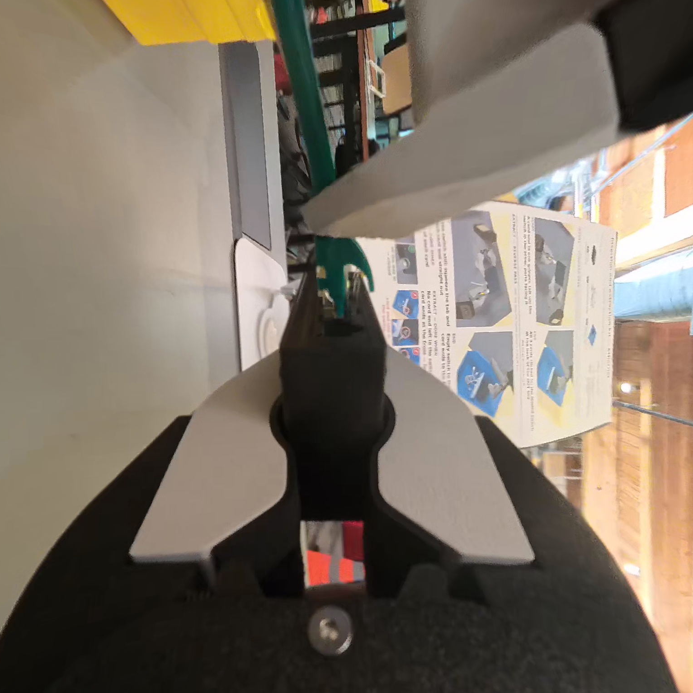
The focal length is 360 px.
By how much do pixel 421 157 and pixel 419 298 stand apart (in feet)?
1.07

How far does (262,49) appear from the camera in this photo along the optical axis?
53.2cm

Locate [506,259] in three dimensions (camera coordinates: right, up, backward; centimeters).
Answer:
(18.0, 9.5, -43.3)

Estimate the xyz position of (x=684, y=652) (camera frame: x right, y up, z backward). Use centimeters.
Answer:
(333.0, -305.2, -346.7)

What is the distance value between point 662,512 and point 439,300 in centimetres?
461.7

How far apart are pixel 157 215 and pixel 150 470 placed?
0.26 metres

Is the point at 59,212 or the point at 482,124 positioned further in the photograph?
the point at 59,212

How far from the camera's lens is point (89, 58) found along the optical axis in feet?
0.74

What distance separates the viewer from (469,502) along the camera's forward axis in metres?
0.07

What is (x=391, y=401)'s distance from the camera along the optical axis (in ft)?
0.32

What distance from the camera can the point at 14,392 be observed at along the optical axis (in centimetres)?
15.9

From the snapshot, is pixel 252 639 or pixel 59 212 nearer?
pixel 252 639

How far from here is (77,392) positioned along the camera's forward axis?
191 mm

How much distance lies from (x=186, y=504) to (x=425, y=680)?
0.05 m

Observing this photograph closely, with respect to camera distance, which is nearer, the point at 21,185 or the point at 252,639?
the point at 252,639

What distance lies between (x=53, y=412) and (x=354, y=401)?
0.18 metres

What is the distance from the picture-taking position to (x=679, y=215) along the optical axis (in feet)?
9.72

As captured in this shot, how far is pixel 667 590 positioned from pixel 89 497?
17.114ft

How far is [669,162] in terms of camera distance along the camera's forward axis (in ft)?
11.67

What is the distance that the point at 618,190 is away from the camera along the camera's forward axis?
475.3cm

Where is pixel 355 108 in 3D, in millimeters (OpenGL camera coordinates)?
(40, 1440, -2394)
